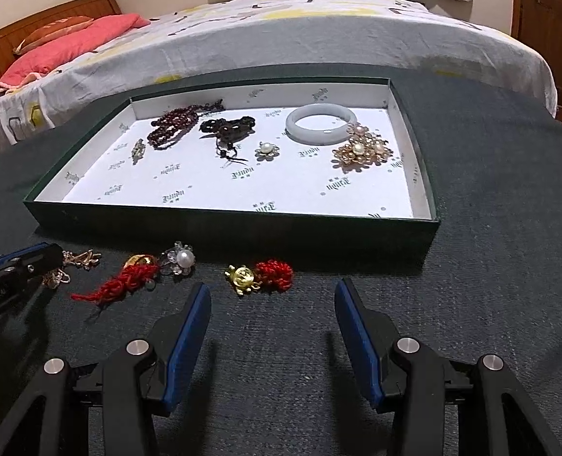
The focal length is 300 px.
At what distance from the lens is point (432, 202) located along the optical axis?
15.1cm

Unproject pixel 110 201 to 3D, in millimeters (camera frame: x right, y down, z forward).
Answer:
(-151, -22, 235)

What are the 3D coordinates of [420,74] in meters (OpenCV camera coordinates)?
(0.242, -0.261, 0.426)

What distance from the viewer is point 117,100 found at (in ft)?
1.678

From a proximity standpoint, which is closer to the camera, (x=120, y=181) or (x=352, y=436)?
(x=352, y=436)

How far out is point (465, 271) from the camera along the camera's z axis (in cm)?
15.2

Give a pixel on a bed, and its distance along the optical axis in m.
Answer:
(269, 33), 0.477 m

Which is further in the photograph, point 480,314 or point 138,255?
point 138,255

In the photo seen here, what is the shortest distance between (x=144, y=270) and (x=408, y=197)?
182 millimetres

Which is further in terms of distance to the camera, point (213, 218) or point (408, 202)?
point (408, 202)

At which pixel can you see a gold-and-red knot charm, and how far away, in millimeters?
(262, 276), 159 millimeters

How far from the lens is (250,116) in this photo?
0.281m

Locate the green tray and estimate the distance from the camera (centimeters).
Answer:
(230, 224), 16.3 centimeters

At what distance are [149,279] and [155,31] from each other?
1.014 m

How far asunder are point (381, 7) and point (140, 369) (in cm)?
92.0

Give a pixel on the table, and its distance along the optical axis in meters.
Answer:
(514, 229), 0.166 meters

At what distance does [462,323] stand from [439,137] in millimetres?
192

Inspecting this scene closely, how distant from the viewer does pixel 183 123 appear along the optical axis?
299mm

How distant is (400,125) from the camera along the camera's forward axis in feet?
0.774

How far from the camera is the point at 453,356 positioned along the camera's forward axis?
0.396 ft

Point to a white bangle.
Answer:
(321, 124)

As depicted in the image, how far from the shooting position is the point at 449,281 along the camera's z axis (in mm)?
150
